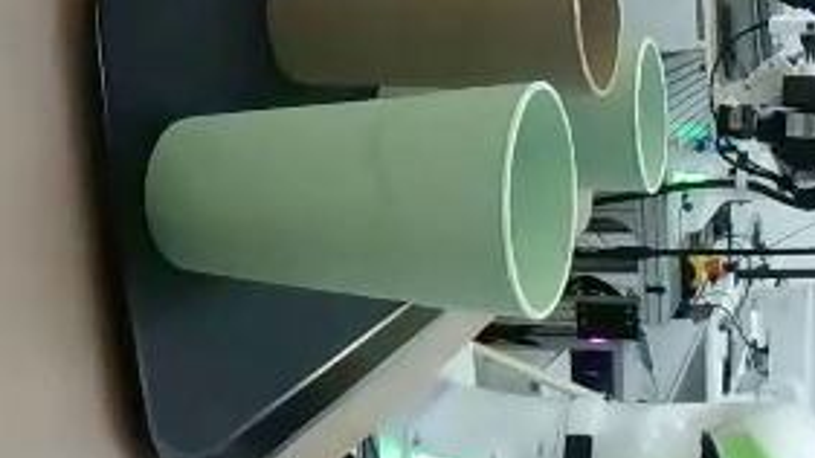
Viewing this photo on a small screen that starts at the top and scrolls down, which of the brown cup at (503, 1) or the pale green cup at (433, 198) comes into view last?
the pale green cup

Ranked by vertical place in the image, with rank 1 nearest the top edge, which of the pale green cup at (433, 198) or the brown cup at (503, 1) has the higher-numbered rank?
the pale green cup

